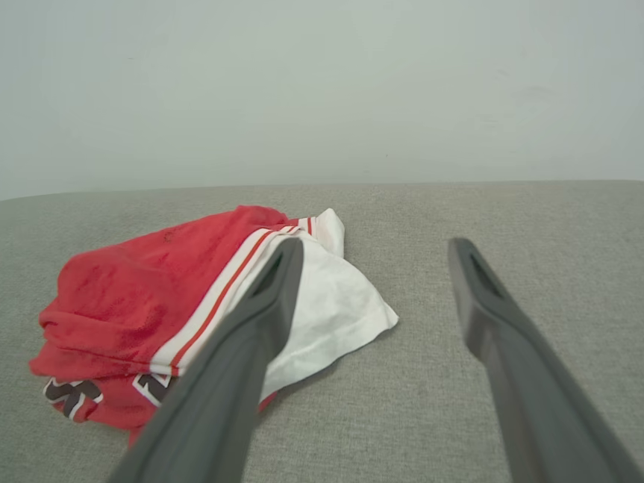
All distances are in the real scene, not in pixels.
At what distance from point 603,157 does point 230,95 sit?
0.617m

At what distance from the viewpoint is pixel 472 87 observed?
0.514 metres

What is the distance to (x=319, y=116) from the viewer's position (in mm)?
600

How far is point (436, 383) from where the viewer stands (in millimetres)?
223

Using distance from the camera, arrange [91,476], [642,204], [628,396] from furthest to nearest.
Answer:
[642,204] > [91,476] > [628,396]

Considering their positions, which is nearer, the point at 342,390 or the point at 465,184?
the point at 342,390

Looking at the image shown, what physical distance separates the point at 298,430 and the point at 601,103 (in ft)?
1.936

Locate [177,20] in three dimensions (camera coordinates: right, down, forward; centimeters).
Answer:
(-22.2, -34.0, 56.9)

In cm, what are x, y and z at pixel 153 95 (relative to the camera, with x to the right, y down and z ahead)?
(-28.9, -25.4, 65.4)

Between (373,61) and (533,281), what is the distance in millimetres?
408

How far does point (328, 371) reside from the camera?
0.800 ft

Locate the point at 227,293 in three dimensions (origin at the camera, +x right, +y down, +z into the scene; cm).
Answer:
(-6.1, 3.4, 24.7)

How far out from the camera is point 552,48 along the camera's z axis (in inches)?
17.98

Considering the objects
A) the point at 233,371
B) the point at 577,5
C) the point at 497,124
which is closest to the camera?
the point at 233,371

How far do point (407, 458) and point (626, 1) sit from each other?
595mm

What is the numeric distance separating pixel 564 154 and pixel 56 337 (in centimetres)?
65.0

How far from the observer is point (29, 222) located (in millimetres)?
519

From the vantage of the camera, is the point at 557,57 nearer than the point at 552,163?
Yes

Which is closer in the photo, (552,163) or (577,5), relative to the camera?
(577,5)

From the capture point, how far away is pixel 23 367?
11.72 inches

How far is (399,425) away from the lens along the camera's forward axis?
20.9cm

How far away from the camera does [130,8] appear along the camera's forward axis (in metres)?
0.577

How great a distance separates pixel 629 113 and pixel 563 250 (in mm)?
364
